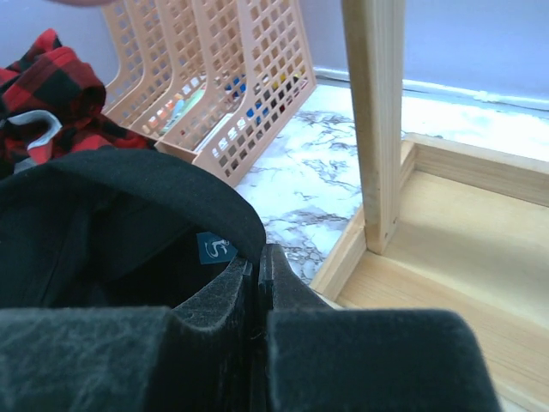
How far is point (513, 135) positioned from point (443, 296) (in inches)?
9.32

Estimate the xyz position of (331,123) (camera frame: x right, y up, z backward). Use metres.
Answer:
(0.085, 0.129, -0.516)

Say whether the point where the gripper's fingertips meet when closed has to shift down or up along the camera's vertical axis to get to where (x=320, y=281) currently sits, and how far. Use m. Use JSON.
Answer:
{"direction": "down", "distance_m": 0.051}

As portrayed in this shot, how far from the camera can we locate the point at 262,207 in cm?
45.8

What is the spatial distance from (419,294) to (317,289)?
0.103 metres

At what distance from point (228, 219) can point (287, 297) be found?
0.055 meters

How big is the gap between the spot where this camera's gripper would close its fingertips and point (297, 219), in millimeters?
283

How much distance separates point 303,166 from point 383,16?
0.301 m

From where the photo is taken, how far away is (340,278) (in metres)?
0.333

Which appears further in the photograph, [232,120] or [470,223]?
[232,120]

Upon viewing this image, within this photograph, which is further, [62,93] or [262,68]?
[262,68]

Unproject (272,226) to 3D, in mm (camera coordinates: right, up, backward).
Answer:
(-5, -24, -435)

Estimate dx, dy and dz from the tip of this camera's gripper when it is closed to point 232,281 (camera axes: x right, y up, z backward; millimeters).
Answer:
(-6, -3, 51)

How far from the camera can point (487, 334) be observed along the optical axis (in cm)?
29.2

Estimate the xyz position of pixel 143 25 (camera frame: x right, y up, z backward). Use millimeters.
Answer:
(-219, 301, -552)

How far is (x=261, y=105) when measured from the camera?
0.487 m

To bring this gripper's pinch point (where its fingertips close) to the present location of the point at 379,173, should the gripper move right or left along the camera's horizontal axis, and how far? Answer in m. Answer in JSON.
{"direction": "right", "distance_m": 0.089}

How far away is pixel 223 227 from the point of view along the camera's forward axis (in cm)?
12.8

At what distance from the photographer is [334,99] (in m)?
0.546

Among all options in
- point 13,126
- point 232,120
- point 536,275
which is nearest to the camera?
point 536,275

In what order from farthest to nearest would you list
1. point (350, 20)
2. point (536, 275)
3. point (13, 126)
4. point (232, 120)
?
point (232, 120) → point (13, 126) → point (536, 275) → point (350, 20)

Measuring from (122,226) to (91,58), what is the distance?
588 millimetres

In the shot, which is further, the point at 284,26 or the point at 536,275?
the point at 284,26

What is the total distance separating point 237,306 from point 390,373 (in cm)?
5.6

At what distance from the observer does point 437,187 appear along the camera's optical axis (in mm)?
390

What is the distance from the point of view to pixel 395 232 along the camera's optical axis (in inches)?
14.66

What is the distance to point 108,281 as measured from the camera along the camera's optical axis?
0.184 m
